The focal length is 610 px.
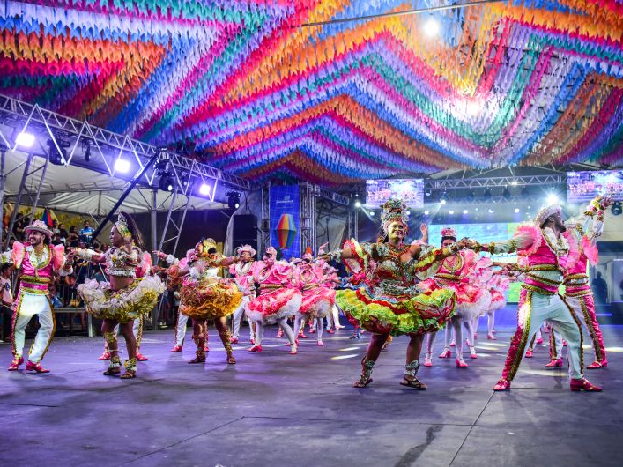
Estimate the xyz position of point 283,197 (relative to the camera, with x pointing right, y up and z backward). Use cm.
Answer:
(-93, 118, -2024)

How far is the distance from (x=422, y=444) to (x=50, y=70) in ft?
31.9

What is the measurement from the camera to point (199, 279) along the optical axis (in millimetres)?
8256

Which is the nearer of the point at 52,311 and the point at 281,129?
the point at 52,311

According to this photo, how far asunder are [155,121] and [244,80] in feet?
9.30

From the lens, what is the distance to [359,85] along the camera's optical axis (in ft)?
44.2

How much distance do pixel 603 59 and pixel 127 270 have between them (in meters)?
9.83

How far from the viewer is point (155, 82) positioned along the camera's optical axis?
39.2ft

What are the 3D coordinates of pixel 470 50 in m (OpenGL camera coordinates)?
(2.98, 3.44, -11.57)

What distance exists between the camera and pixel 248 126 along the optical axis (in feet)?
50.2

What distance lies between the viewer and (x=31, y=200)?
1795 centimetres

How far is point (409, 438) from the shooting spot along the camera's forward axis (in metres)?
3.86

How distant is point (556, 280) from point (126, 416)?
3991 mm

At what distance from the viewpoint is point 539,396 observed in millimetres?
5443

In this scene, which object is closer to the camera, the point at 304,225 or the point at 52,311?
the point at 52,311

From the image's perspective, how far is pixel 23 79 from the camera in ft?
36.3

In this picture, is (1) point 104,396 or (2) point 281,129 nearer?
(1) point 104,396

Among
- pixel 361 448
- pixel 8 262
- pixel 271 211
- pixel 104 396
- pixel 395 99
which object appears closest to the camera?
pixel 361 448

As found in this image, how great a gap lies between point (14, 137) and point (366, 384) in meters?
9.00

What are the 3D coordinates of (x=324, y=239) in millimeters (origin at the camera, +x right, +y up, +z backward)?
(532, -231, -24738)

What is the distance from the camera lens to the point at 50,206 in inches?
752

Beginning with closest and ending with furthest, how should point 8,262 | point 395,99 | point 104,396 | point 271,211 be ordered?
point 104,396, point 8,262, point 395,99, point 271,211

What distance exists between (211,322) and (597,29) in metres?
8.04
